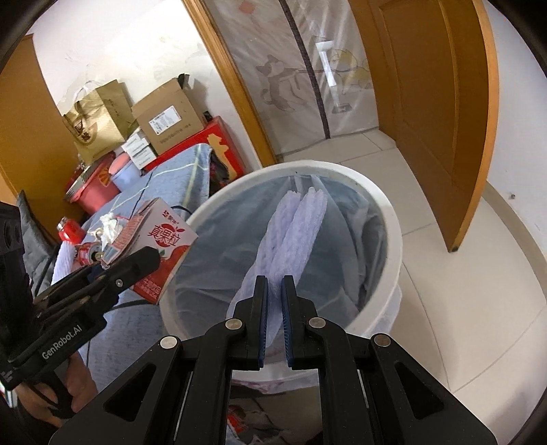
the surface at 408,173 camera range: 86.1cm
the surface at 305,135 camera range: 127.5cm
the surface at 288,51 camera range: 85.8cm
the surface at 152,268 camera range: 13.0cm
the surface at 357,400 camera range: 4.1cm
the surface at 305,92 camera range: 105.4cm
